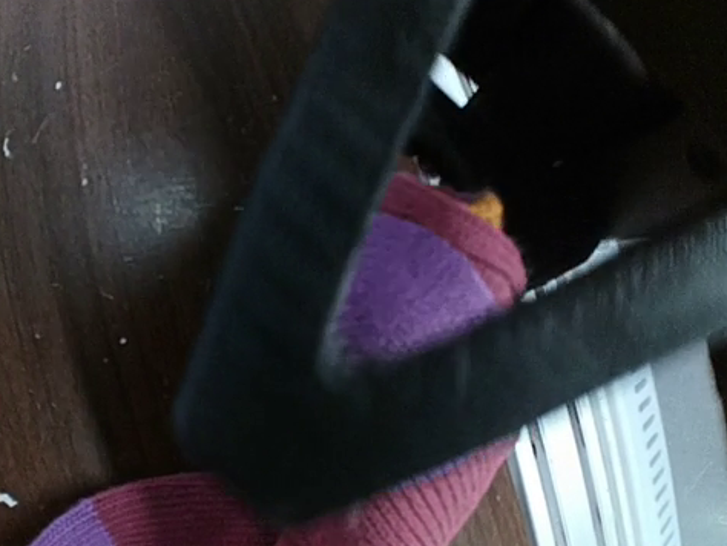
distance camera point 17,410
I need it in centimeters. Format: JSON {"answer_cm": 9.7}
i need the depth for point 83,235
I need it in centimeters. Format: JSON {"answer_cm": 11.6}
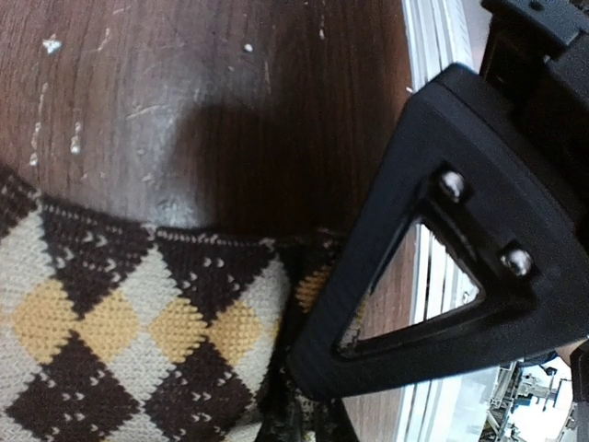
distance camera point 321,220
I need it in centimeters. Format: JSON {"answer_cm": 10.2}
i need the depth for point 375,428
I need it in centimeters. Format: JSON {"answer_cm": 14.8}
